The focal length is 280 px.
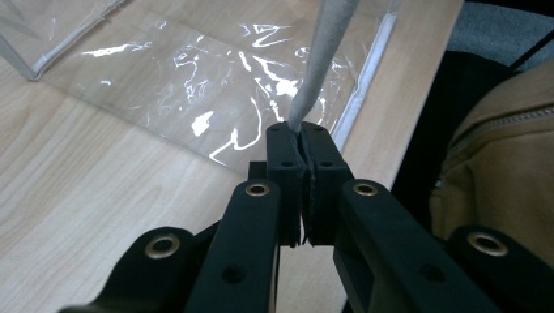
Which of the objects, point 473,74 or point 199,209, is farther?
point 473,74

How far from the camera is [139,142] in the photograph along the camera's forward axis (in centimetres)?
19.3

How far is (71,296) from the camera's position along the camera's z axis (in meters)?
0.148

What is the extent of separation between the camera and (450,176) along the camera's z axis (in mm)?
201

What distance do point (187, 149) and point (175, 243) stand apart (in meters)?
0.136

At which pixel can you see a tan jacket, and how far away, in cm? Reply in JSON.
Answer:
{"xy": [497, 150], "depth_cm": 16.4}

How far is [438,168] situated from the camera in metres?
0.228

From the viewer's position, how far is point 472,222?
178 mm

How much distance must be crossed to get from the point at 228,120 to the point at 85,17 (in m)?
0.184

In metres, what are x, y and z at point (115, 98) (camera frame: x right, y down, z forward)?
(-0.121, -0.044, 0.212)

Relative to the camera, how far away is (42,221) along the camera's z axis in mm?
167

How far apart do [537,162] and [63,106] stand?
0.299 m

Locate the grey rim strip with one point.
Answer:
(323, 59)

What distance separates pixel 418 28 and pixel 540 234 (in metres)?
0.190

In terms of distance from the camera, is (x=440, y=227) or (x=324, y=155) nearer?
(x=324, y=155)

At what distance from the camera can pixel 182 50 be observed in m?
0.236

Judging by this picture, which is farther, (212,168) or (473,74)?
(473,74)

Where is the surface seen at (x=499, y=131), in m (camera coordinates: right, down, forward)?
(0.135, -0.016, 0.171)

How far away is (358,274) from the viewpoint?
0.074 meters
